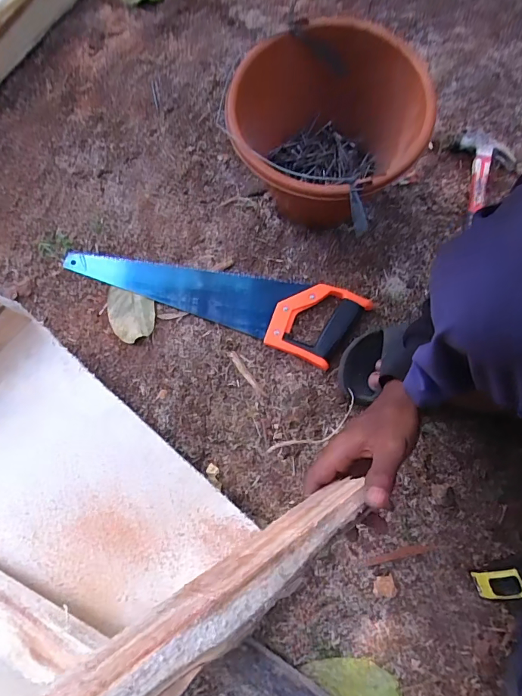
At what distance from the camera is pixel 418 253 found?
2.128ft

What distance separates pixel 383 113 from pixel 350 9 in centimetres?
27.2

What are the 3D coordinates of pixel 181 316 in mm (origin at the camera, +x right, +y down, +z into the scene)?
(-119, -47, 632)

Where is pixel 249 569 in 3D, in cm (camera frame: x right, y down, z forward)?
(-0.8, 14.8, 28.2)

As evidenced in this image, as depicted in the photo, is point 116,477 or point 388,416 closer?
point 388,416

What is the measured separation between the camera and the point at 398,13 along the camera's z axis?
2.484 feet

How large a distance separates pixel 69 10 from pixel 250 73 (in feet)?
1.448

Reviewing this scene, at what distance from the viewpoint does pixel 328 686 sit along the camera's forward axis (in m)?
0.532

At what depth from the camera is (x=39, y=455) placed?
1.822ft

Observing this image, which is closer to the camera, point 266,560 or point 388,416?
point 266,560

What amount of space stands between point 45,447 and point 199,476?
21.0 cm

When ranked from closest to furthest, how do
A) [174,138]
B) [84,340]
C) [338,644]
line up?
[338,644] < [84,340] < [174,138]

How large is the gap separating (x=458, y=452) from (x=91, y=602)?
518 millimetres

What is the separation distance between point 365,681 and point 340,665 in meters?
0.037

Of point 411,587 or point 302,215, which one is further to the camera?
point 302,215

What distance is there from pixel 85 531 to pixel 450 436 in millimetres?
504

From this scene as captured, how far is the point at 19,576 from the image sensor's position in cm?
52.5

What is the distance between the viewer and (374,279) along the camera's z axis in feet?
2.103

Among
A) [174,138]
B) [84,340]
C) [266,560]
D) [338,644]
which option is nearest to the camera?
[266,560]

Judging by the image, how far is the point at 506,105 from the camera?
703 mm

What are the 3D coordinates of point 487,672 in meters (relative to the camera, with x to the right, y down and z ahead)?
(0.284, 0.406, 0.527)

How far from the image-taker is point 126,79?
74.1 cm

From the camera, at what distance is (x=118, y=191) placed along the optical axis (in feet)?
2.262
